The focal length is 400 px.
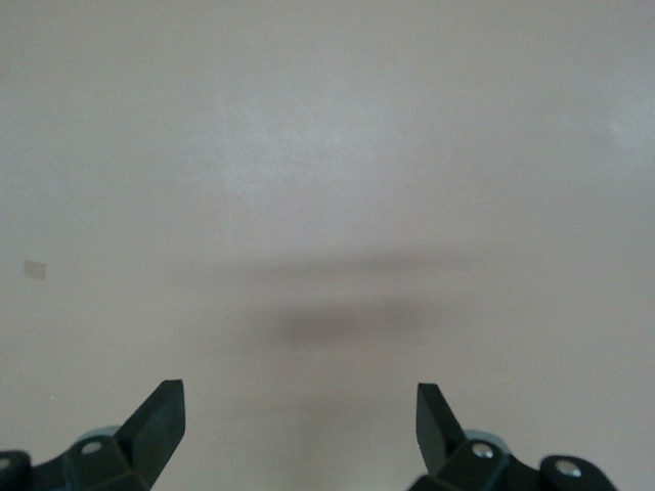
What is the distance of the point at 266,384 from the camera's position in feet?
1.923

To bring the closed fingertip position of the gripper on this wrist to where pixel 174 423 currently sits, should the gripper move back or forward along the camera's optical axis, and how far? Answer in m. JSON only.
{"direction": "back", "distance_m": 0.021}

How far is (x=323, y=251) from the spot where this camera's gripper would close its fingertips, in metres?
0.404

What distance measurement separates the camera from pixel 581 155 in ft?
1.827

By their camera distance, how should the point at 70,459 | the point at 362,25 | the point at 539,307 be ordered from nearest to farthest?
1. the point at 70,459
2. the point at 362,25
3. the point at 539,307

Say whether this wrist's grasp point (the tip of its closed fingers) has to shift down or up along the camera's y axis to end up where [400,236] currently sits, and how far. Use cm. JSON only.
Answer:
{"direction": "up", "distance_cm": 7.4}

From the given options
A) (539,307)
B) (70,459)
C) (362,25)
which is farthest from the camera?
(539,307)

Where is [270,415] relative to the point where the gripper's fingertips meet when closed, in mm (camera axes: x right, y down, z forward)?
(-78, 194, 429)

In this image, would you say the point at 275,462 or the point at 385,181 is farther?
the point at 275,462

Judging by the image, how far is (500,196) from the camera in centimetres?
56.1

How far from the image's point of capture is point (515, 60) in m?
0.538

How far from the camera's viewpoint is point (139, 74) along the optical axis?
20.78 inches

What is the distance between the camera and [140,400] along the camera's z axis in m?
0.585

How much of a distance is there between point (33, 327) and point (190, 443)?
0.934ft

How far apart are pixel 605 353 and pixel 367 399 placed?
1.204 feet

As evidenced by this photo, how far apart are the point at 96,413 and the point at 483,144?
687 millimetres

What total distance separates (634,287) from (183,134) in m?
0.688

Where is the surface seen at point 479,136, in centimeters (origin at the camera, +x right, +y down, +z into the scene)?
(20.8, -15.4, 55.0)

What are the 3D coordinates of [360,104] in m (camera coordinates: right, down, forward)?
(0.042, -0.195, 0.540)

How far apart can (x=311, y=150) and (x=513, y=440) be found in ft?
1.754

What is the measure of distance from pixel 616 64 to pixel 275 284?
1.853 feet

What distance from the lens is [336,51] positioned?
1.742 feet

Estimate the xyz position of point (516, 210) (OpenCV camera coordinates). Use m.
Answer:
(0.266, -0.053, 0.564)

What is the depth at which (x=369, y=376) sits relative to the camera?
0.589 m

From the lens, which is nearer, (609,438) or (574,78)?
(574,78)

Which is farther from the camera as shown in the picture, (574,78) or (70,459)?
(574,78)

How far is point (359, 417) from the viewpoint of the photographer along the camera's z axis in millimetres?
597
